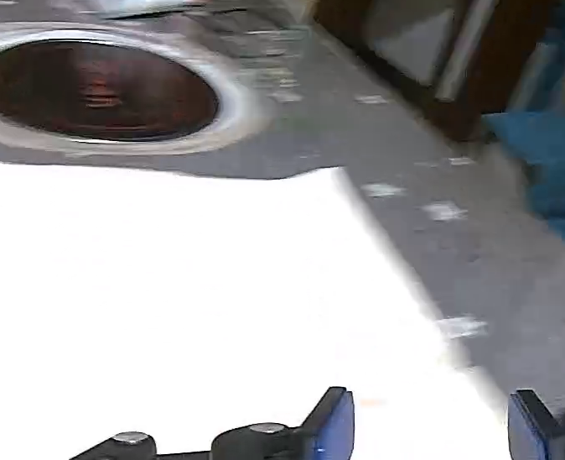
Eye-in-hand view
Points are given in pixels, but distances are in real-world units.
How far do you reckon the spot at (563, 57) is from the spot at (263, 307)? 316.2cm
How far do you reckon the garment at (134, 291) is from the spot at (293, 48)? 53.2cm
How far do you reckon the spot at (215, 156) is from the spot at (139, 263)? 15.9cm
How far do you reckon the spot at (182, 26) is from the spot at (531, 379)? 58.0cm
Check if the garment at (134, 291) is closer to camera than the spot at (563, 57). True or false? true
